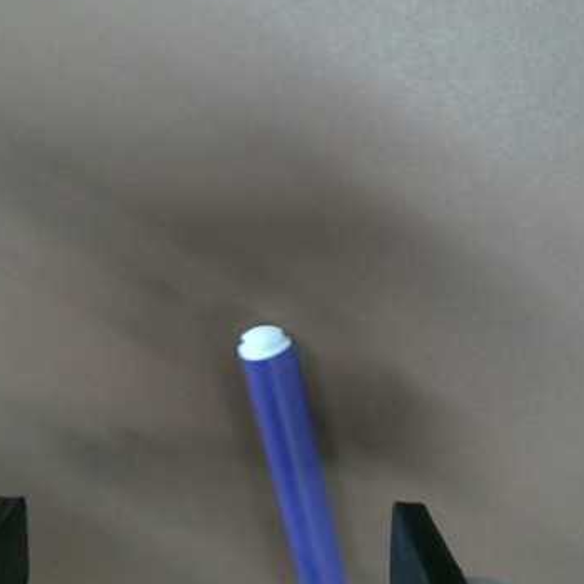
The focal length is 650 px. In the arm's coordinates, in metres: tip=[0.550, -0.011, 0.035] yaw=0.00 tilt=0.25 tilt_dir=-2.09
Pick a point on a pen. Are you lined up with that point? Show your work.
Pen: at (292, 486)
Spot straight below the gripper: (234, 429)
Offset right in the picture ≈ 0.019 m
Offset up in the picture ≈ -0.015 m
Picture right, in the arm's axes = (cos(yaw), sin(yaw)) = (cos(0.00), sin(0.00)) = (1.000, 0.000)
Picture up, in the arm's axes = (-sin(yaw), cos(yaw)) = (0.000, 1.000)
Move = offset right × picture right + offset up × picture up = 0.019 × (1.000, 0.000) + (-0.015) × (0.000, 1.000) = (0.019, -0.015) m
Goal = tip + move = (0.550, -0.011) + (0.019, -0.015) = (0.569, -0.026) m
Distance to move = √(0.019² + (-0.015)²) = 0.024 m
Lined up (within 0.02 m)? 0.024 ≥ 0.02, so no
